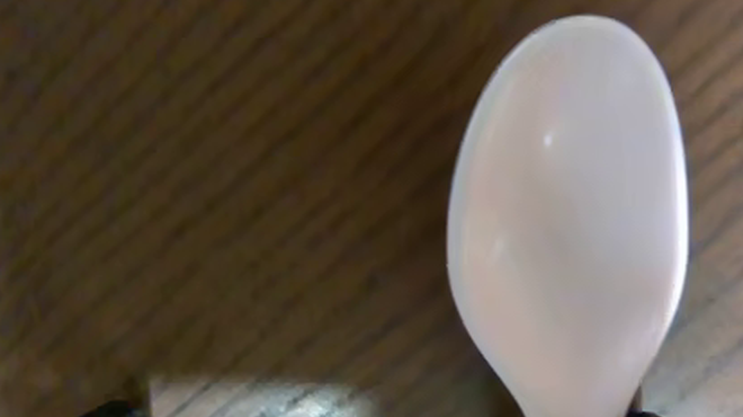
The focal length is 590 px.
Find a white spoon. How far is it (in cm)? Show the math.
Pixel: (572, 261)
Edge pixels: (452, 291), (682, 291)
Size in the image = 682 - 452 = 230 px
Actual size ~ 3.3 cm
Depth = focal length * actual size / size in the image = 590 * 3.3 / 230 = 8.5 cm
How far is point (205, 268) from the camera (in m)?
0.089
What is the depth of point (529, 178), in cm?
7.8
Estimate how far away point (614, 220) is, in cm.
7.9
